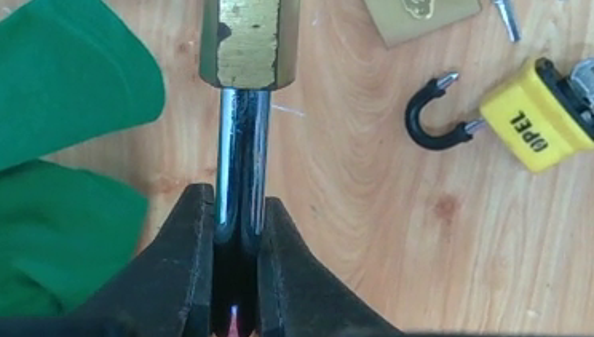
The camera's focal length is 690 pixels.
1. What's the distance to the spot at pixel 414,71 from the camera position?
Approximately 36.9 centimetres.
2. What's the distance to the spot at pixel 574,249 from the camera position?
Approximately 37.8 centimetres.
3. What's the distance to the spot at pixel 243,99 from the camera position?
Approximately 9.9 centimetres.
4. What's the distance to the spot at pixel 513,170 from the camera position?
Approximately 37.2 centimetres.
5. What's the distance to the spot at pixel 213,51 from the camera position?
Approximately 9.3 centimetres.
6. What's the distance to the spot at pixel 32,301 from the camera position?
Approximately 44.7 centimetres.
